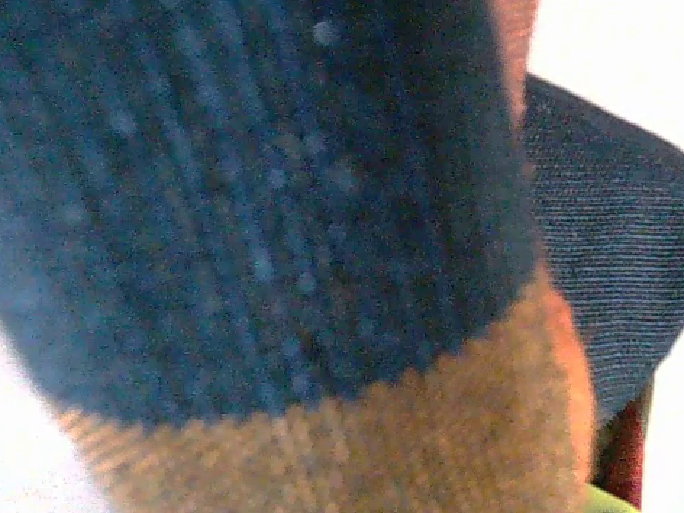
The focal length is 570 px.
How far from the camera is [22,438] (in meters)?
0.18

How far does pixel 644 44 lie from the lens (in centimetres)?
23.5

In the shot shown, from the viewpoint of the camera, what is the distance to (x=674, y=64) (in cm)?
24.7

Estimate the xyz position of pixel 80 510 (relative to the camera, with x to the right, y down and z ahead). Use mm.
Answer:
(-84, 82, 190)

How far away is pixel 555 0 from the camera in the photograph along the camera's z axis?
0.21m

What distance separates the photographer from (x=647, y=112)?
247mm

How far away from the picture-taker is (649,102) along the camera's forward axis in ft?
0.81

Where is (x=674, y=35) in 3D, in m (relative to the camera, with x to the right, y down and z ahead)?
(0.149, -0.099, 0.242)

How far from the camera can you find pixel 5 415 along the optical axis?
0.17m

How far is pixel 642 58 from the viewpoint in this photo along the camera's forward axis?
237 mm

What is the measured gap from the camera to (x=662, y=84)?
24.7 cm
